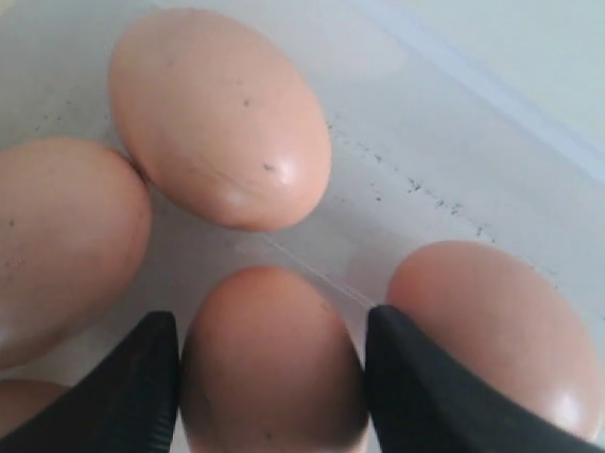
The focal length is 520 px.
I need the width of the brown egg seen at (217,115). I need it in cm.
5.5

